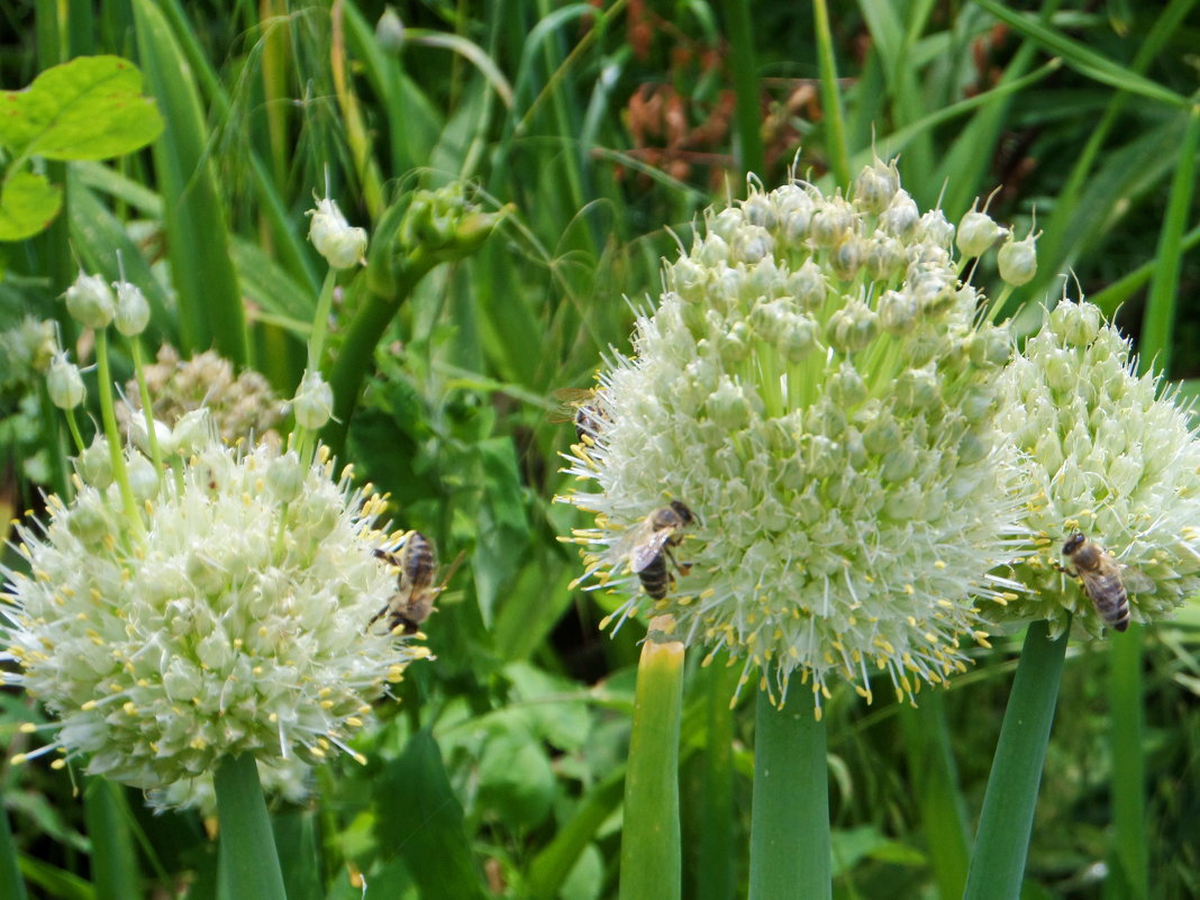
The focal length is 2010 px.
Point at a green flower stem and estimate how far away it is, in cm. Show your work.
Position in the image: (116, 436)
Edge pixels: (96, 333), (139, 536)
Span in the image = √((139 - 96)² + (536 - 333)²) = 208 px
Physical span ≈ 2.4 cm
Depth = focal length × physical span / span in the image = 2010 × 2.4 / 208 = 23.2 cm
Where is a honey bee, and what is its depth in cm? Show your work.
Position in the image: (412, 583)
Edge pixels: (403, 633), (424, 535)
Span in the image = √((424 - 403)² + (633 - 535)²) = 100 px
Physical span ≈ 1.3 cm
Depth = focal length × physical span / span in the image = 2010 × 1.3 / 100 = 26.1 cm
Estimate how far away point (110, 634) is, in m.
0.23
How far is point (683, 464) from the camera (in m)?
0.24
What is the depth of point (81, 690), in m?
0.23
